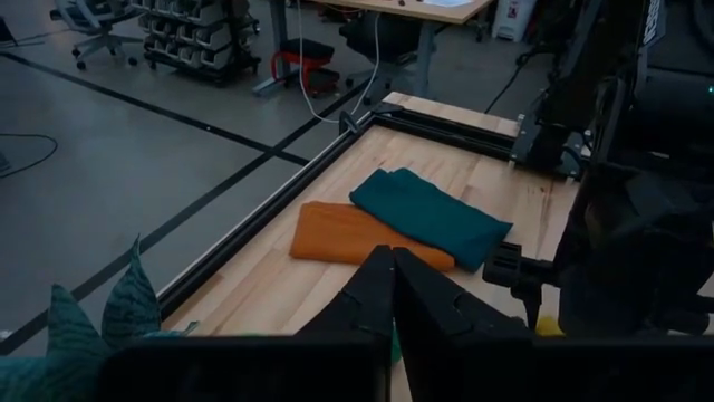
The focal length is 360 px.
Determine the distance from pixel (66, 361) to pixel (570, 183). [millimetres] The distance is about 758 mm.
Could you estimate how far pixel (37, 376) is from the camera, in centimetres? About 22.4 cm from the camera.
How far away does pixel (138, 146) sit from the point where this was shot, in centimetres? About 232.2 cm.
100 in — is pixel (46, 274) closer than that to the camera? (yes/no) yes
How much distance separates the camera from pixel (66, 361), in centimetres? It's roughly 23.0 cm from the lens.
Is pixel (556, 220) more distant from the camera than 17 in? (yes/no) yes
